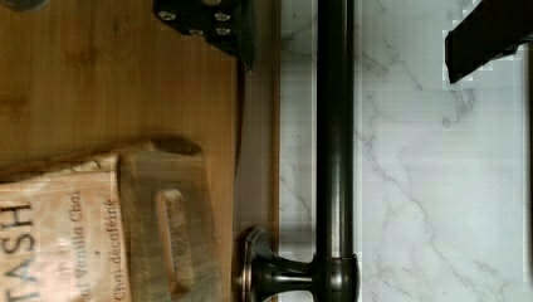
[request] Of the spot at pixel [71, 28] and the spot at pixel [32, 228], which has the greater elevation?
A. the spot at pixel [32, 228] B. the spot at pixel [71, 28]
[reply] A.
